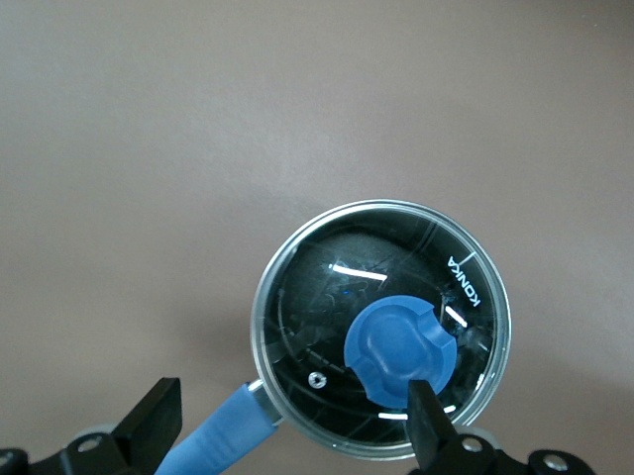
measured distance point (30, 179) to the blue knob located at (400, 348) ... 13.2 inches
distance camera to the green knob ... not visible
